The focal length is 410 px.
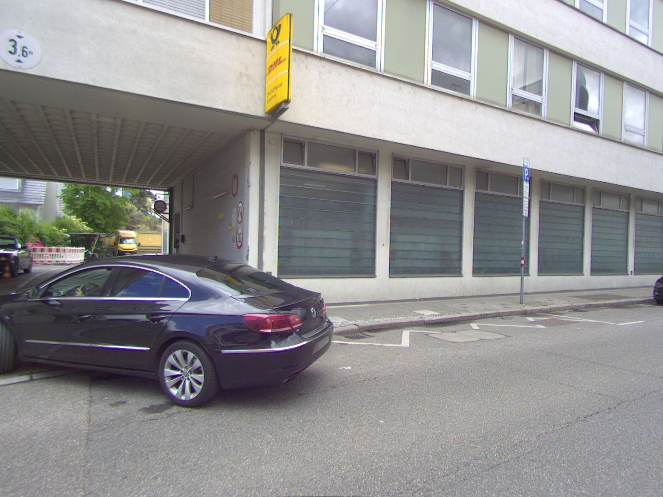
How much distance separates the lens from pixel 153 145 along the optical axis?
1193cm

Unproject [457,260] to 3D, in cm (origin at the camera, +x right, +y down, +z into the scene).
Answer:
(402, 36, 1308)

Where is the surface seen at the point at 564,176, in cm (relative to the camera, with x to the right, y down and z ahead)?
(859, -255, 1515)

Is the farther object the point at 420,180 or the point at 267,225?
the point at 420,180

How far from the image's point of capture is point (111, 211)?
44.7 meters

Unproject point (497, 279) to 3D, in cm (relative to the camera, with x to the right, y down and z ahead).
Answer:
(568, 102, 1398)

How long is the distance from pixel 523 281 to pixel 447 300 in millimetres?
5197

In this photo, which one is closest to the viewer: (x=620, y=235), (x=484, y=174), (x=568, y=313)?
(x=568, y=313)

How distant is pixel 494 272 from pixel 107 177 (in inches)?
650

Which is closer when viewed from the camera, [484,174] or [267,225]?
[267,225]

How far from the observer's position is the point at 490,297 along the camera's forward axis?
11.9 meters

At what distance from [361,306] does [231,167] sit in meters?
4.84

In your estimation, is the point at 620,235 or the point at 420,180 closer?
the point at 420,180

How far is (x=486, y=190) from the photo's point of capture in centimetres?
1368

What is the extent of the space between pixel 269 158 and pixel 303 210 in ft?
4.89

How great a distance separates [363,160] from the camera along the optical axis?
11272mm

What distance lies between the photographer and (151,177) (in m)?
17.9

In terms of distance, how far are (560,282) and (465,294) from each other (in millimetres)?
5674

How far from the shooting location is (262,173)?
31.8ft

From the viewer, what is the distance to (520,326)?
8.51m

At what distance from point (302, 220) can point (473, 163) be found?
6368mm

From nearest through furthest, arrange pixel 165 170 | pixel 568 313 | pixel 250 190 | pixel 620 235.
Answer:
pixel 250 190, pixel 568 313, pixel 165 170, pixel 620 235

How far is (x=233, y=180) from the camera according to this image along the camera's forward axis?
10.5 metres
